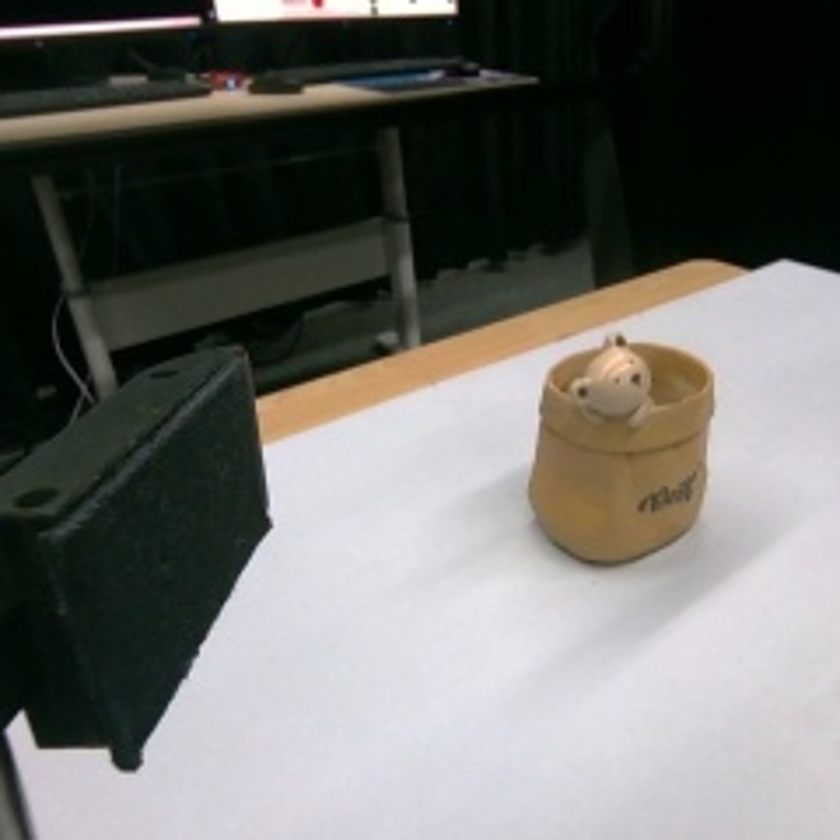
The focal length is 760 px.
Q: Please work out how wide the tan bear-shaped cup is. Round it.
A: 3 inches
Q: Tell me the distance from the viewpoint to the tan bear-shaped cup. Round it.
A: 13 inches
